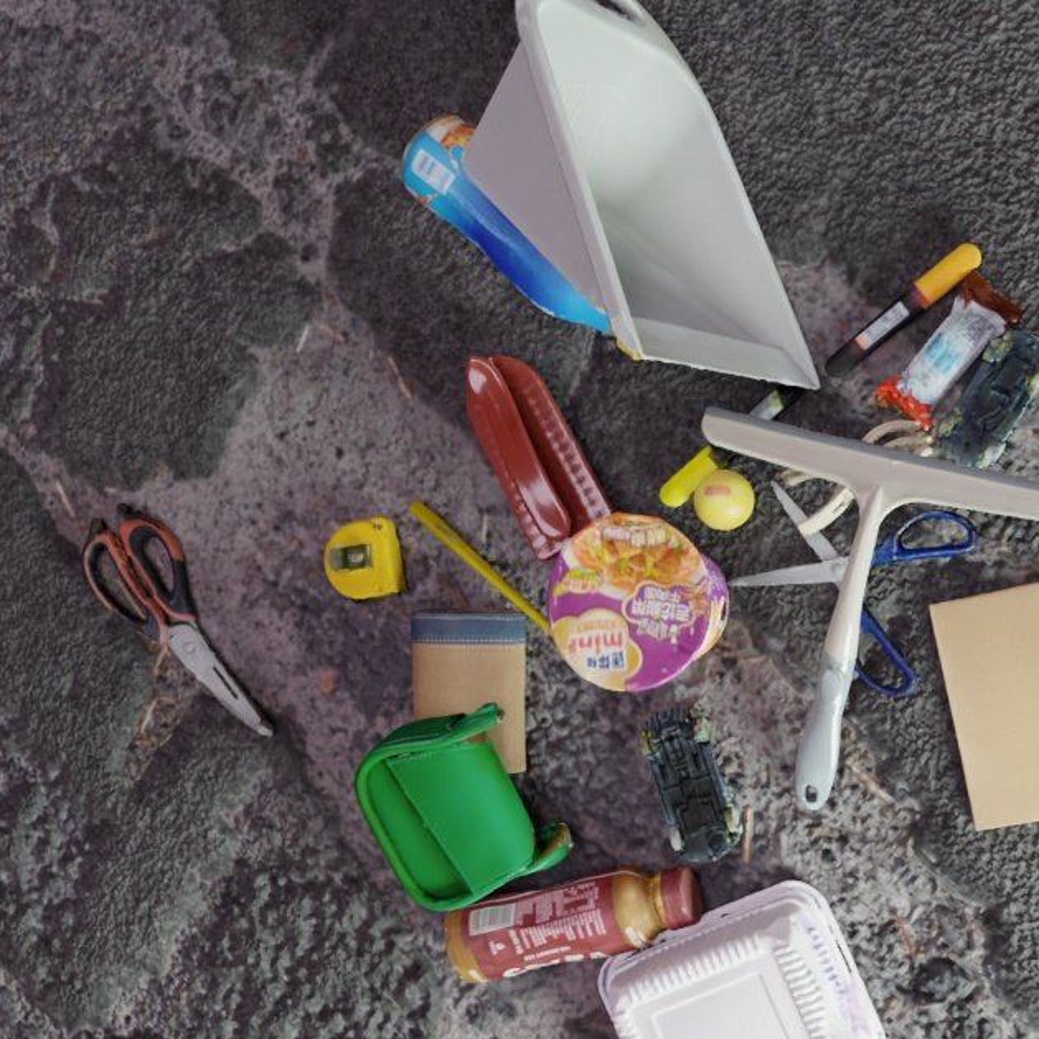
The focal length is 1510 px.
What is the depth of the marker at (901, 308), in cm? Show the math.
Opposite edges: (826, 372), (979, 248)
True span across the line of sight: about 12.9 cm
Span in pixels = sqrt((979 - 826)^2 + (372 - 248)^2) = 197 px
Depth = focal length * true span / span in pixels = 1510 * 12.9 / 197 = 98.9 cm
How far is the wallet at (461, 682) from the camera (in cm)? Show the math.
Opposite edges: (510, 611), (510, 773)
True span across the line of sight: about 11.4 cm
Span in pixels = 773 - 611 = 162 px
Depth = focal length * true span / span in pixels = 1510 * 11.4 / 162 = 106.3 cm
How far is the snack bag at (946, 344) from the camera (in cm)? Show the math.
Opposite edges: (998, 292), (897, 411)
True span across the line of sight: about 10.0 cm
Span in pixels = sqrt((998 - 897)^2 + (411 - 292)^2) = 156 px
Depth = focal length * true span / span in pixels = 1510 * 10.0 / 156 = 96.8 cm
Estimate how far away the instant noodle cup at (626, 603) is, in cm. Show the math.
Opposite edges: (545, 601), (729, 601)
True span across the line of sight: about 12.1 cm
Span in pixels = 729 - 545 = 184 px
Depth = focal length * true span / span in pixels = 1510 * 12.1 / 184 = 99.3 cm
